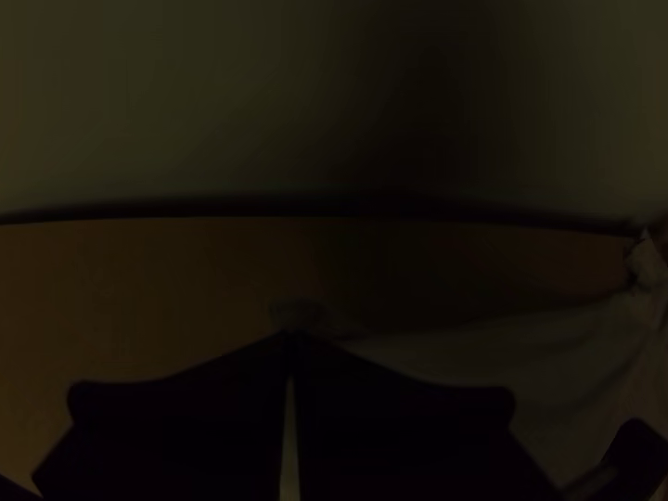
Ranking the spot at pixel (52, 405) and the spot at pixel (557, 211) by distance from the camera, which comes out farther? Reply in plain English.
The spot at pixel (557, 211) is further.
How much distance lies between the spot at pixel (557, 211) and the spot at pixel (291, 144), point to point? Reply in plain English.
approx 11.2 inches
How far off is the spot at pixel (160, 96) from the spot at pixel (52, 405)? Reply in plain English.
They're about 7.4 inches apart.
